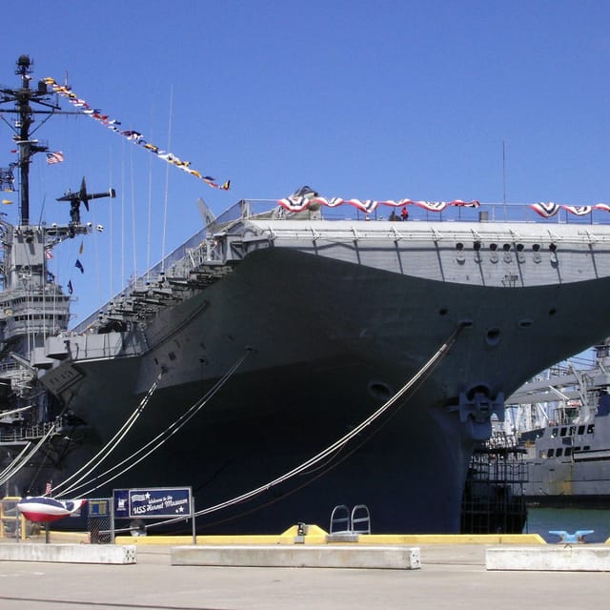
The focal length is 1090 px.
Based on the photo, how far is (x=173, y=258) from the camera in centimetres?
2259

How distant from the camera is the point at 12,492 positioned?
115ft

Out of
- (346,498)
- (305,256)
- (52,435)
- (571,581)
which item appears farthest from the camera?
(52,435)

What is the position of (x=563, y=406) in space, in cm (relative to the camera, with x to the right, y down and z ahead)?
(1726, 677, 7294)

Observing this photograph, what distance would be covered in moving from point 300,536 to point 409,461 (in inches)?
248

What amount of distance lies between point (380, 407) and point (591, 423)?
48.3 metres

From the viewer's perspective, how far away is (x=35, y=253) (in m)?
36.1

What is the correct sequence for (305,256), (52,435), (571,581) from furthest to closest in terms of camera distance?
(52,435)
(305,256)
(571,581)

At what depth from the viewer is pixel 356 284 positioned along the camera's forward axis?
18969 mm

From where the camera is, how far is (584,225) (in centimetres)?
2069

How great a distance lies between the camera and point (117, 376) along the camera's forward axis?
84.1ft

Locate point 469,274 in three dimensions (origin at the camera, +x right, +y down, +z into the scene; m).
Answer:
(2.87, -0.52, 19.09)

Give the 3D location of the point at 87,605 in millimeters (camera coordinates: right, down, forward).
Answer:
(-1685, 2327, 8461)

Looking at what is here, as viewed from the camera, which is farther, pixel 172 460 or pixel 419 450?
pixel 172 460

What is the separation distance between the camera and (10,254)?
36.4 m

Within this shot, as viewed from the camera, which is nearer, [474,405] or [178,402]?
[474,405]

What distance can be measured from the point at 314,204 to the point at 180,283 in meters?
2.99

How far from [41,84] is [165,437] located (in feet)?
50.5

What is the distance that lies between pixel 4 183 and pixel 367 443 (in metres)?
20.2

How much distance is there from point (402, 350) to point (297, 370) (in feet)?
7.36

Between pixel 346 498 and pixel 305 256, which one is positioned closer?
pixel 305 256

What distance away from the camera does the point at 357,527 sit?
884 inches

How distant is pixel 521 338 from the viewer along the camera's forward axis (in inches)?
813
